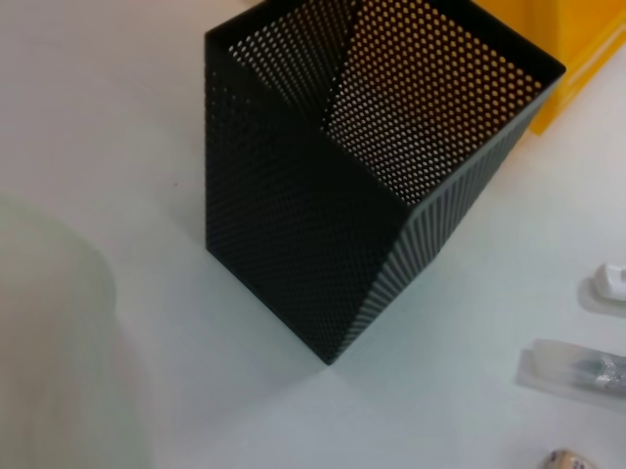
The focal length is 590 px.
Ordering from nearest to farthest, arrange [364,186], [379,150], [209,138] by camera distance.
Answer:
[364,186] → [209,138] → [379,150]

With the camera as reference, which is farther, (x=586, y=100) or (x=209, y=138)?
(x=586, y=100)

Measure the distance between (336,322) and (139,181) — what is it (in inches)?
4.45

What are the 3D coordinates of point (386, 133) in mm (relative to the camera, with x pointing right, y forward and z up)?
(31, 230, 40)

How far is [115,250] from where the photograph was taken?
239 millimetres

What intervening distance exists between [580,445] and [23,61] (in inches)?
11.38

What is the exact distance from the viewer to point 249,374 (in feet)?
0.726

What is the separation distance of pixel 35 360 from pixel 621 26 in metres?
0.276

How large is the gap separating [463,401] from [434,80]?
11.9 cm

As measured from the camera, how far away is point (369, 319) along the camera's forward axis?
0.218 meters

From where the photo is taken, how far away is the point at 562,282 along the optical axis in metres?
0.261

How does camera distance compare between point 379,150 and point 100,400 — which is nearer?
point 100,400

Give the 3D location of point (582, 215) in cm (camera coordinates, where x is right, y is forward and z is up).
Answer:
(12.9, 28.1, 1.0)

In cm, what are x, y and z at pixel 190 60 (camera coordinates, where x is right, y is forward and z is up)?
(-5.7, 29.6, 8.8)

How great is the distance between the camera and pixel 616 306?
0.258m

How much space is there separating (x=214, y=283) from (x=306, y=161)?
0.325ft

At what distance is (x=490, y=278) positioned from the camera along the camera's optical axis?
257 mm

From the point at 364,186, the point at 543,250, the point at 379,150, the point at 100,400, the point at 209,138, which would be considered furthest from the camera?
the point at 543,250

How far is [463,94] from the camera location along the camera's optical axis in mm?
195

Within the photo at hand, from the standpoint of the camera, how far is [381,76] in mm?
214

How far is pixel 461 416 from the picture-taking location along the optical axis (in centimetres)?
22.4

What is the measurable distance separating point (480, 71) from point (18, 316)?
0.171 metres

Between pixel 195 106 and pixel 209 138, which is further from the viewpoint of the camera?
pixel 195 106
